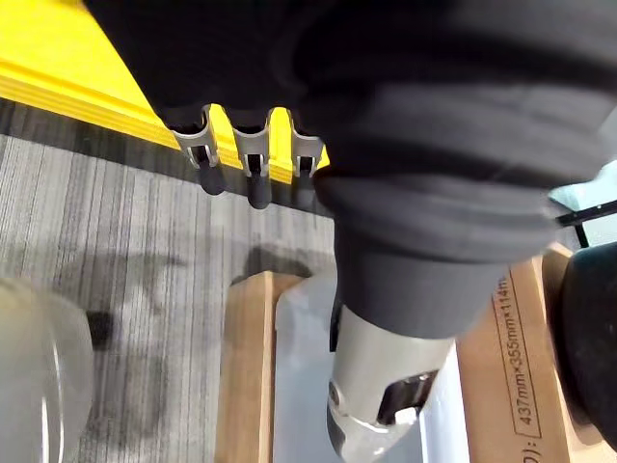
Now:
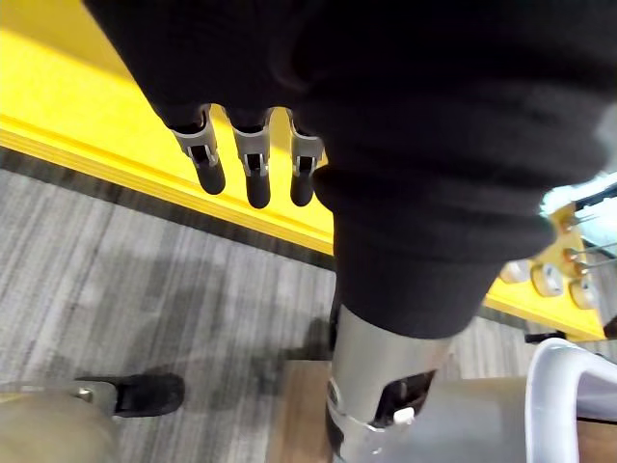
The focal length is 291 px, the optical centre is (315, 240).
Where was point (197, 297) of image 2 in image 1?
[123, 231]
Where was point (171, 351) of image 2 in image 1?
[103, 287]
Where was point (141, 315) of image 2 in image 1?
[61, 254]
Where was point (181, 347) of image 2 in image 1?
[115, 282]
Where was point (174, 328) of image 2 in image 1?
[101, 264]
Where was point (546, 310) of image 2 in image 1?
hidden
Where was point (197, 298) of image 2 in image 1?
[123, 232]
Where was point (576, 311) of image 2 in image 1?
hidden
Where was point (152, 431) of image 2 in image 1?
[95, 362]
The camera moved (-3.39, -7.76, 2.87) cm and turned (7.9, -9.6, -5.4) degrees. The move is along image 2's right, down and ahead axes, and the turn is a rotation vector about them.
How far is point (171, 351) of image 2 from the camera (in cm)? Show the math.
Match in image 1: (103, 287)
Lens distortion: small
With the camera's turn undone = (103, 287) rotated by (-7.9, 9.6, 5.4) degrees = (161, 306)
Parallax in y = 306 - 351 = -45 px
Pixels from centre = 306 - 240 = 66 px
Depth = (focal length * move down - pixels from centre * move ahead) / parallax = (291 * (-7.76) - 66 * 2.87) / (-45) = (-2258.16 - 189.42) / (-45) = -2447.58 / (-45) = 54.4 cm
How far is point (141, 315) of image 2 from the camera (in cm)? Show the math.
Match in image 1: (61, 254)
Lens distortion: small
With the camera's turn undone = (61, 254) rotated by (-7.9, 9.6, 5.4) degrees = (133, 271)
Parallax in y = 271 - 315 = -44 px
Pixels from centre = 271 - 240 = 31 px
Depth = (focal length * move down - pixels from centre * move ahead) / parallax = (291 * (-7.76) - 31 * 2.87) / (-44) = (-2258.16 - 88.97) / (-44) = -2347.13 / (-44) = 53.3 cm
